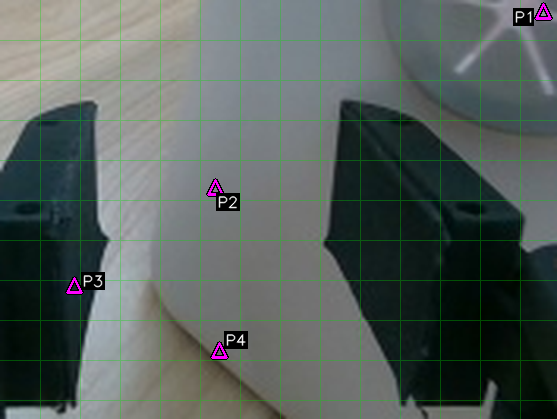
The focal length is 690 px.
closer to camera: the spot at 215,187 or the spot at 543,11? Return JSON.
{"result": "spot at 543,11"}
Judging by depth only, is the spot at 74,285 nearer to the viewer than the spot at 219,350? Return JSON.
{"result": true}
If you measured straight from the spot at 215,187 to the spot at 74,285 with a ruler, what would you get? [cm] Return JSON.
{"result_cm": 7.1}
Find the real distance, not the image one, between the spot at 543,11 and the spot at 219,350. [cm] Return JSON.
{"result_cm": 10.5}
